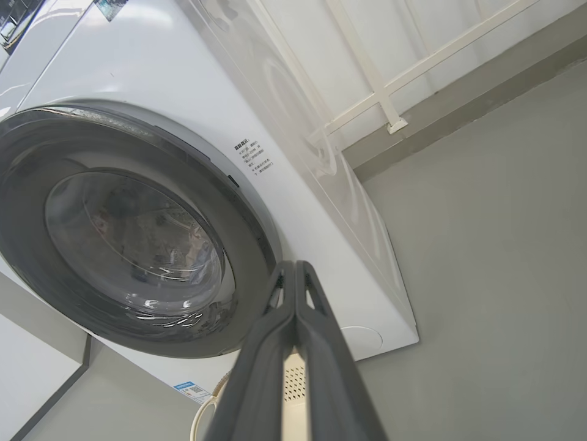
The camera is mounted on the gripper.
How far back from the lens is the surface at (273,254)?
39.0 cm
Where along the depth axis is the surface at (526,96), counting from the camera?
93.1 cm
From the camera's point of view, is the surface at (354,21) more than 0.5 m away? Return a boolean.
True
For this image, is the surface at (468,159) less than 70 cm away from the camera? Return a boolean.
False
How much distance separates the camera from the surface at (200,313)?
49.8 cm
